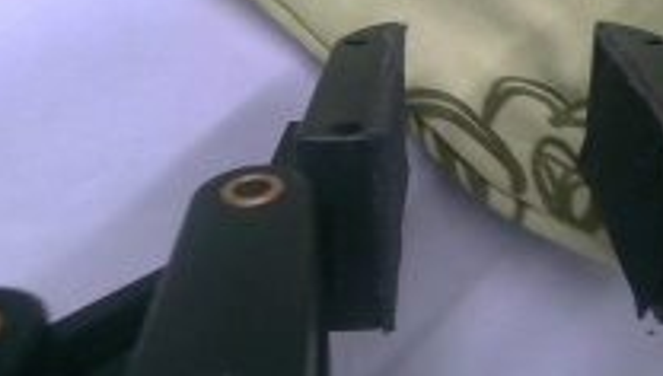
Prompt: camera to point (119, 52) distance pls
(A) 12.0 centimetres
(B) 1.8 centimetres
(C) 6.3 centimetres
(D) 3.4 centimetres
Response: A

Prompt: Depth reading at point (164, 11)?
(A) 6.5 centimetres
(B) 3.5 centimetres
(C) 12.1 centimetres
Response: C

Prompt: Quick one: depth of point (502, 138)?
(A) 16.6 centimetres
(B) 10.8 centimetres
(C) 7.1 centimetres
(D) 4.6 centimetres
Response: B

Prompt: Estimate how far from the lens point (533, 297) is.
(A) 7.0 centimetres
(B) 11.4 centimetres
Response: B

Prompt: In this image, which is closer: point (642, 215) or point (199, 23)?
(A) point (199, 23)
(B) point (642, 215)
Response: B

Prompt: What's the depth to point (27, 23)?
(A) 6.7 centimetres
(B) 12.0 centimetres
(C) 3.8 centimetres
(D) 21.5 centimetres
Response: B

